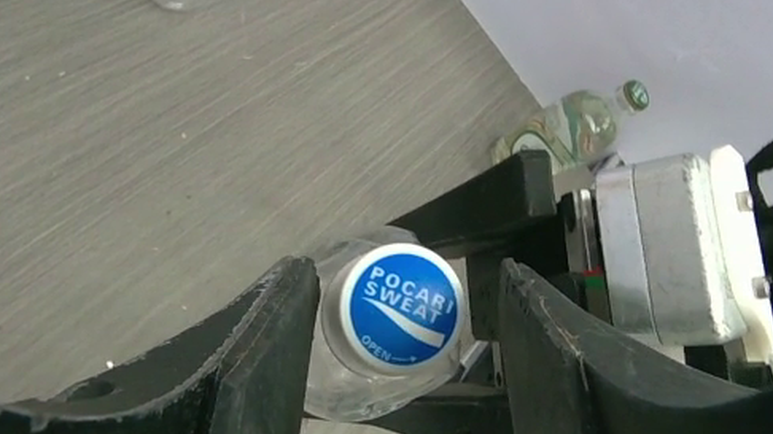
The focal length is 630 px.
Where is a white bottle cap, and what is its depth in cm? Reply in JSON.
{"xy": [395, 304], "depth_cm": 13.9}
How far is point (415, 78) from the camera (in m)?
0.63
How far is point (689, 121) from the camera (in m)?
0.69
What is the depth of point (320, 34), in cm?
57.9
